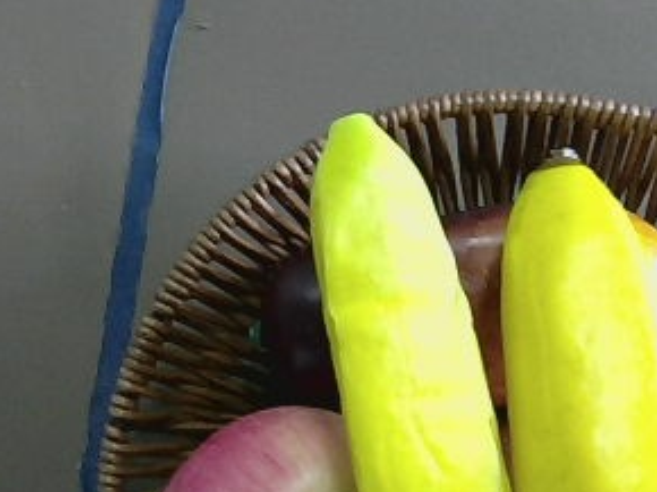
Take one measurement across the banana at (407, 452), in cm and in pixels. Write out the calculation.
Real size ≈ 3.3 cm
Endpoints: (354, 463), (496, 435)
Apparent size = √((496 - 354)² + (463 - 435)²) = 145 px
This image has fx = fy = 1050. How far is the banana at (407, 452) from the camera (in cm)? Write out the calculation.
Depth = focal length · real size / apparent size = 1050 · 3.3 / 145 = 23.9 cm
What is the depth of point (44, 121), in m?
0.363
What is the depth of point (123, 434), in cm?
30.7
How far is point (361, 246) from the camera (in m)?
0.253
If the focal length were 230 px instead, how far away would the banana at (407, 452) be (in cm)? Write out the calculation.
Depth = focal length · real size / apparent size = 230 · 3.3 / 145 = 5.2 cm
